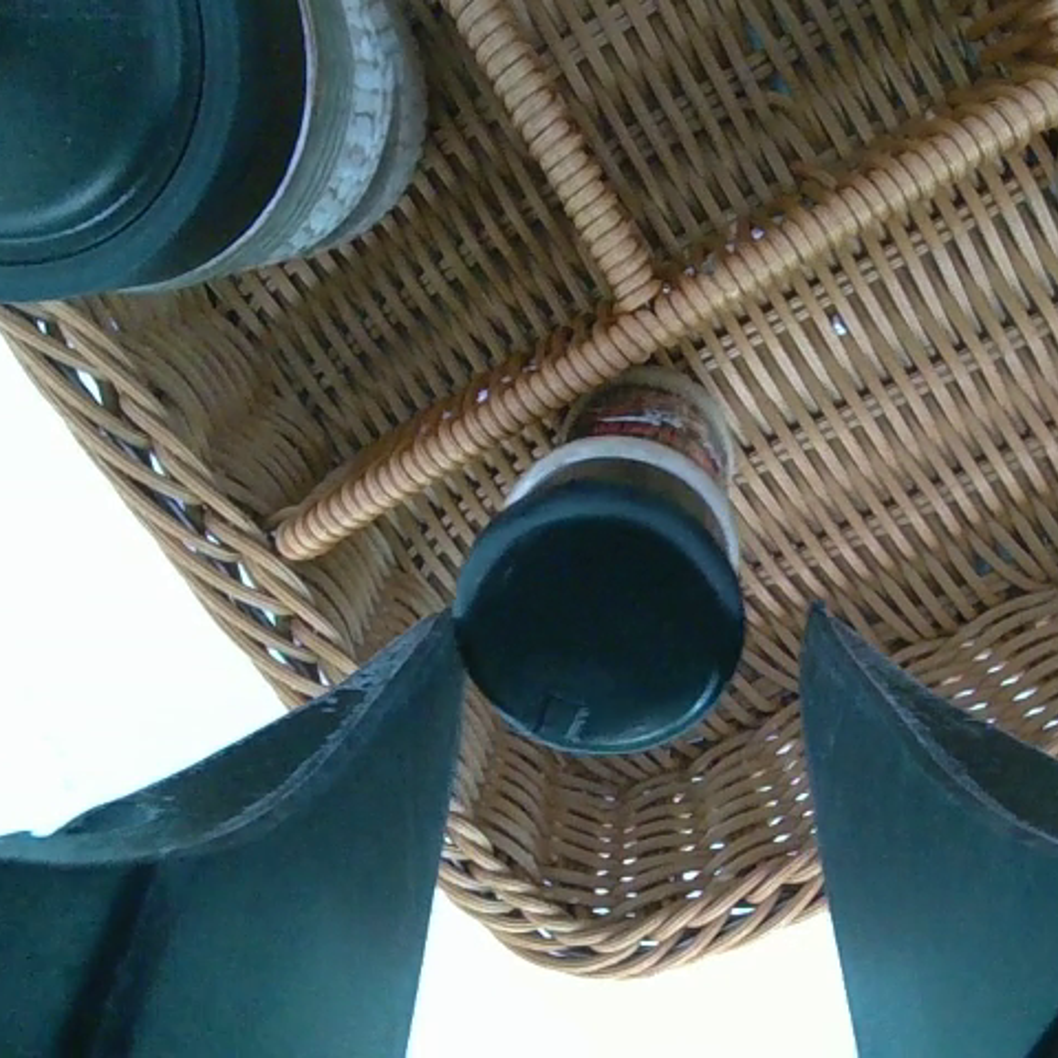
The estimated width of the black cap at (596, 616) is 1.5 in.
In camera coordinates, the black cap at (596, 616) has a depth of 5.0 in.
